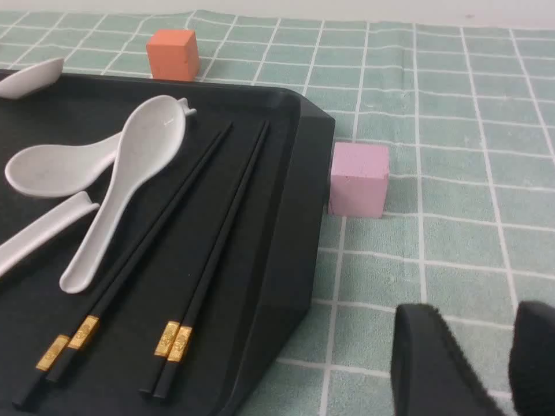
1. How far away does the pink cube sit from the point where this was shot in centimeters? Leave out the unit.
31.7
2. Would the pink cube go between two walls 1 centimetre apart? Write 1 for yes and 0 for no.
0
